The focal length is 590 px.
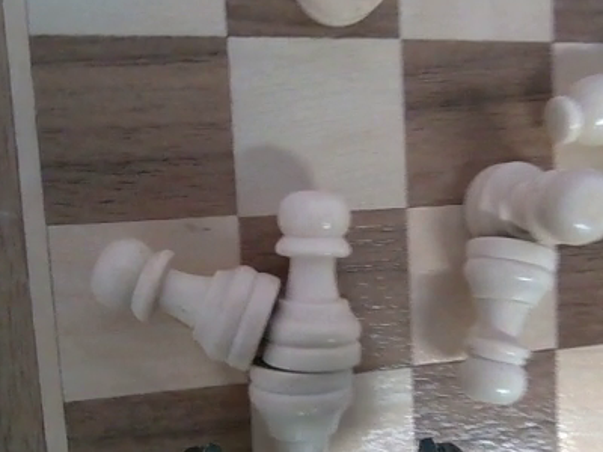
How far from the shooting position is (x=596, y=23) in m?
0.114

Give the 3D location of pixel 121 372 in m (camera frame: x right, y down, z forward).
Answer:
(-0.030, 0.025, 0.099)

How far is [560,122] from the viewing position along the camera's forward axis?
0.342 ft

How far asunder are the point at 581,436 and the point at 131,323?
0.092m

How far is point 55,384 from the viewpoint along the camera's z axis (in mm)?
97

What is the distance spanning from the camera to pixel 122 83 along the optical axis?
98mm

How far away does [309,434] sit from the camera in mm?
93

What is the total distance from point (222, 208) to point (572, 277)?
0.228ft

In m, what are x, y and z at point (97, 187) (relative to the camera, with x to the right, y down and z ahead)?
(-0.033, -0.006, 0.097)

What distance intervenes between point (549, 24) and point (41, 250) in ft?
0.326

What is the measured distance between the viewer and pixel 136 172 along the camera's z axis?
3.87 inches

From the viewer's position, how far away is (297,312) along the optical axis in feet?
0.296

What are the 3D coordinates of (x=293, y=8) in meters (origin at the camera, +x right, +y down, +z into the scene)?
(-0.001, -0.037, 0.102)

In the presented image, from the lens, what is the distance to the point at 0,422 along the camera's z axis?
0.313 feet

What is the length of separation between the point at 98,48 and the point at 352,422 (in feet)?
0.254

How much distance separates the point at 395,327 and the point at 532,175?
0.036 meters

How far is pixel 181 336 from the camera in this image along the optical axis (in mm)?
101
